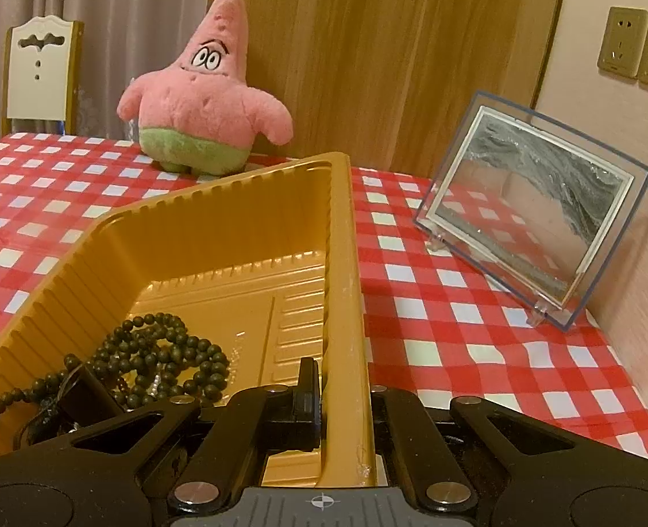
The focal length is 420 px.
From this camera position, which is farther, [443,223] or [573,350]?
[443,223]

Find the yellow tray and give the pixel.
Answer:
(343,265)

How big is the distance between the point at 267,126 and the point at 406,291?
0.266 metres

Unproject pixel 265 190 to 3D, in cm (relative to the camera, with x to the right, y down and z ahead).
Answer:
(-3.8, -4.8, 27.8)

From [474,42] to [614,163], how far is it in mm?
310

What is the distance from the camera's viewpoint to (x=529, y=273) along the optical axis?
1.248 ft

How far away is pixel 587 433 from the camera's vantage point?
0.260m

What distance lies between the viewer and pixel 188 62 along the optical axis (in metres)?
0.478

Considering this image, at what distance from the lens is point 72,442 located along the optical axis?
6.4 centimetres

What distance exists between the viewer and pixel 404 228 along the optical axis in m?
0.489

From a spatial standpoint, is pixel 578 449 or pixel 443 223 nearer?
pixel 578 449

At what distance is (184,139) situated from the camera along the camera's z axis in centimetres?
47.7

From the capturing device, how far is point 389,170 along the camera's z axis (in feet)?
2.096

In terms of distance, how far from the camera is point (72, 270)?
0.241 meters

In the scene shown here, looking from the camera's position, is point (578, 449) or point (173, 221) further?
point (173, 221)

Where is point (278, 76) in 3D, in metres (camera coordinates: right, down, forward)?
(-0.064, -0.263, 0.561)

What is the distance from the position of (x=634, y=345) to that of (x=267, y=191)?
0.360 meters

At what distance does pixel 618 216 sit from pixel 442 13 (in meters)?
0.373
